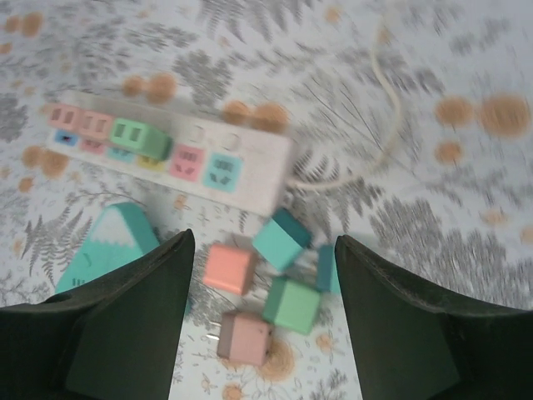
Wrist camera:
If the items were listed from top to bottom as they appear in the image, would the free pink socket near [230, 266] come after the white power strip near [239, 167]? Yes.
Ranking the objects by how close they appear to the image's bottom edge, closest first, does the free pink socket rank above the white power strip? Yes.
